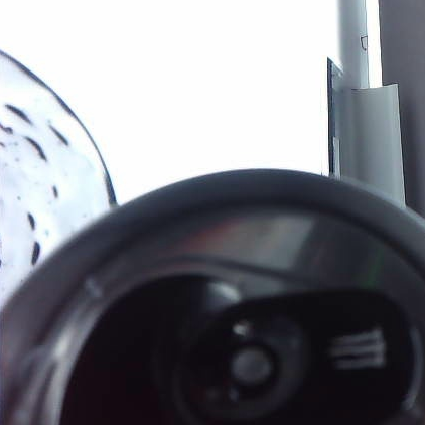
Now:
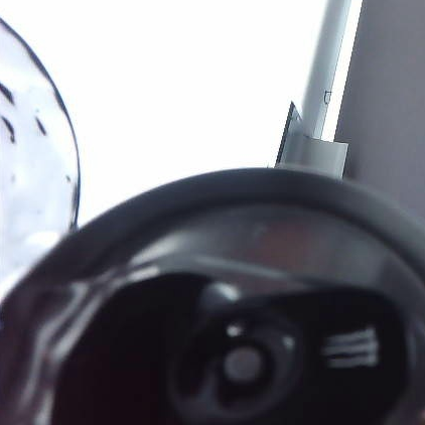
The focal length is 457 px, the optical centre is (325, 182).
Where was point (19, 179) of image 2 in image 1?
[60, 191]
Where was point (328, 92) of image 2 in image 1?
[364, 37]
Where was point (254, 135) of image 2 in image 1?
[298, 102]
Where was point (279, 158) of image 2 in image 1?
[331, 119]
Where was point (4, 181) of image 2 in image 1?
[49, 197]
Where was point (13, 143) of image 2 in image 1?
[44, 159]
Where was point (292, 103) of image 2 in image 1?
[329, 59]
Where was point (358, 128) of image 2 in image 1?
[405, 70]
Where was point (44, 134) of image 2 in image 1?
[66, 142]
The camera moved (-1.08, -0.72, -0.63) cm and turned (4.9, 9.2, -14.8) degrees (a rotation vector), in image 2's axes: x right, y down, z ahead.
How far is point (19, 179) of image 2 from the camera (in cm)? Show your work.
In image 1: (60, 191)
Lens distortion: small
Without the rotation = (60, 191) rotated by (-4.9, -9.2, 14.8) degrees = (-46, 147)
Disparity in x = -46 - 19 = -65 px
Pixels from centre = -46 - 325 = -371 px
Depth = (focal length × move right - pixels from centre × move ahead) / disparity = (457 × (-1.08) - (-371) × (-0.63)) / (-65) = (-493.56 - 233.73) / (-65) = -727.29 / (-65) = 11.2 cm
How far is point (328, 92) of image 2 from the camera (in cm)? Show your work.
In image 1: (364, 37)
Lens distortion: small
Without the rotation = (364, 37) rotated by (-4.9, -9.2, 14.8) degrees = (321, 84)
Disparity in y = 84 - 92 = -8 px, too small to triangulate
Depth ≈ 65.8 cm
